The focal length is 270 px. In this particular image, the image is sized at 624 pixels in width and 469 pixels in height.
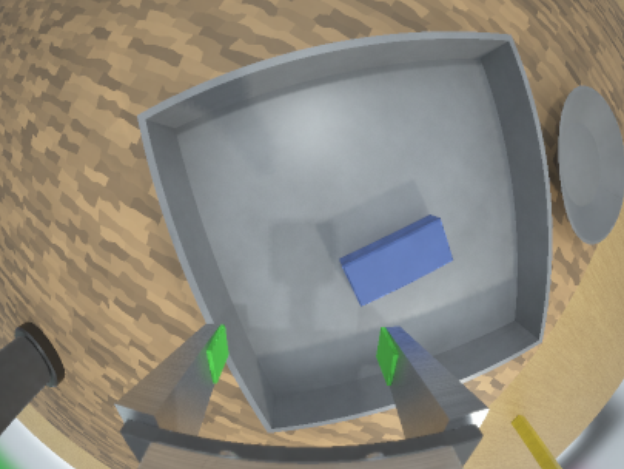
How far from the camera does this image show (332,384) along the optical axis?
0.195m

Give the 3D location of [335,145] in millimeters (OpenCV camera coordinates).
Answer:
(14, -53, 157)

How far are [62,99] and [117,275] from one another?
0.166 m

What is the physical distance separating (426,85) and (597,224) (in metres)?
0.216

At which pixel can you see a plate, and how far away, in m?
(590, 164), 0.156 m

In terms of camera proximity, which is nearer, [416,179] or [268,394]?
[416,179]

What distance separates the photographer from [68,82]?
140 millimetres

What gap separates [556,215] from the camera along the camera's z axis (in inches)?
6.71

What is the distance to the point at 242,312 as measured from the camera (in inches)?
7.07

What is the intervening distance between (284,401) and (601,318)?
7.949 ft

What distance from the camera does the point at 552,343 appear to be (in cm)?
111.7

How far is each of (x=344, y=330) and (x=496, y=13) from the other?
0.948 ft

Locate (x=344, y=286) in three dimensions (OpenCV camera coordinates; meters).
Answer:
(0.021, 0.034, 0.176)

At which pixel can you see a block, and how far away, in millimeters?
(396, 259), 155 millimeters

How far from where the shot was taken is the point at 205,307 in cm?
13.9

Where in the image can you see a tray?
(344,185)

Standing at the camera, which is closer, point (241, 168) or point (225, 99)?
point (225, 99)

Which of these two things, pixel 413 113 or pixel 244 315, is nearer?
pixel 413 113

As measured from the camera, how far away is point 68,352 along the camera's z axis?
19.6 centimetres

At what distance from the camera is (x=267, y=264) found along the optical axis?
17.2 centimetres
